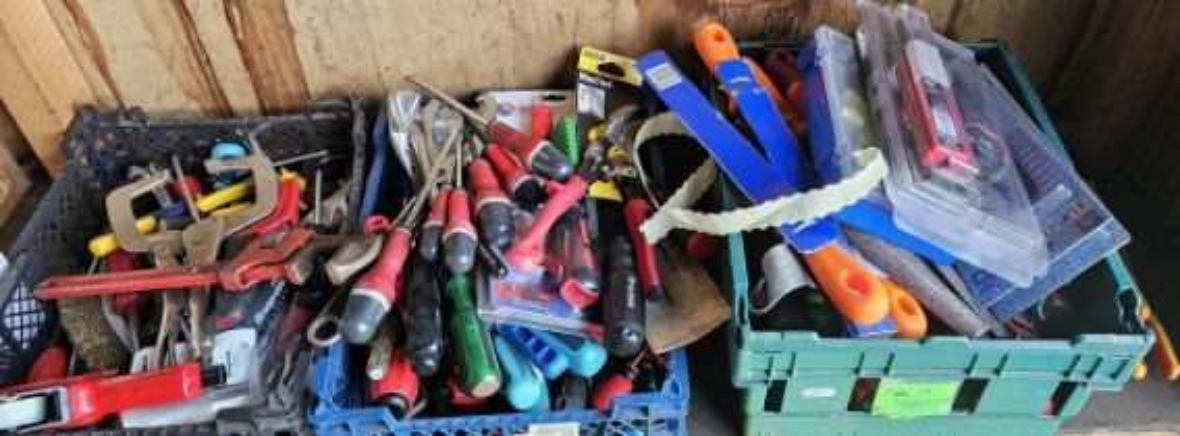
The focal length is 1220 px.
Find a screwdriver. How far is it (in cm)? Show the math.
Location: (385, 273)
Endpoints: (350, 341), (447, 142)
Apparent span = √((447 − 350)² + (341 − 142)²) = 221 px
True span ≈ 22.4 cm
Distance = focal length × true span / apparent span = 1220 × 22.4 / 221 = 123.7 cm
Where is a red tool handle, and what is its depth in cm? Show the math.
Location: (127, 281)
Endpoints: (36, 291), (217, 275)
Apparent span = √((217 − 36)² + (291 − 275)²) = 182 px
True span ≈ 19.2 cm
Distance = focal length × true span / apparent span = 1220 × 19.2 / 182 = 128.7 cm
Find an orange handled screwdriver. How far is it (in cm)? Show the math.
Location: (510, 138)
Endpoints: (406, 77), (570, 175)
Apparent span = √((570 − 406)² + (175 − 77)²) = 191 px
True span ≈ 21.7 cm
Distance = focal length × true span / apparent span = 1220 × 21.7 / 191 = 138.6 cm
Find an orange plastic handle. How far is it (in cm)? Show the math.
Location: (848, 285)
Endpoints: (817, 250), (883, 318)
Apparent span = √((883 − 817)² + (318 − 250)²) = 95 px
True span ≈ 9.4 cm
Distance = focal length × true span / apparent span = 1220 × 9.4 / 95 = 120.7 cm
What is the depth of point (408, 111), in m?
1.51
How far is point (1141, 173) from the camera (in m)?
1.62
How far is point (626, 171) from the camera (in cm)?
142.1
